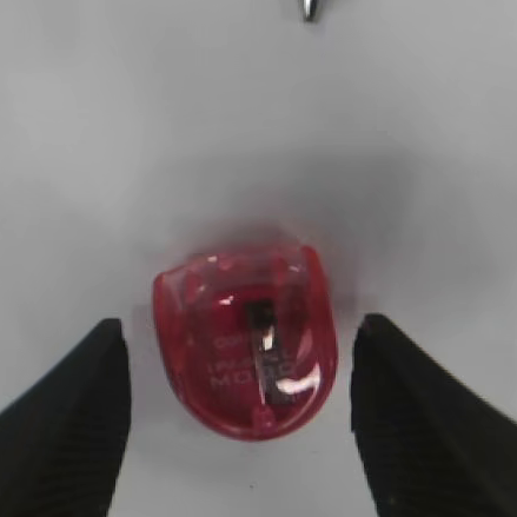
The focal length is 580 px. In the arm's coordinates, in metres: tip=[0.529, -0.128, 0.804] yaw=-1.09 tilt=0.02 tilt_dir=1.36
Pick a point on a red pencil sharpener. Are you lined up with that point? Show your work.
Red pencil sharpener: pixel (245, 340)
Where the gripper would land: (237, 333)
Gap right in the image ≈ 0.002 m
Gap up in the image ≈ 0.000 m
Image right, in the arm's axes = (cos(yaw), sin(yaw)) = (cos(-1.09), sin(-1.09)) = (0.462, -0.887)
Image up, in the arm's axes = (-sin(yaw), cos(yaw)) = (0.887, 0.462)
Move = gap right × image right + gap up × image up = 0.002 × (0.462, -0.887) + 0.000 × (0.887, 0.462) = (0.001, -0.002) m
Target = tip + move = (0.529, -0.128) + (0.001, -0.002) = (0.530, -0.130) m
Length of the move = √(0.001² + (-0.002)²) = 0.002 m
Lined up (within 0.02 m)? 0.002 < 0.02, so yes
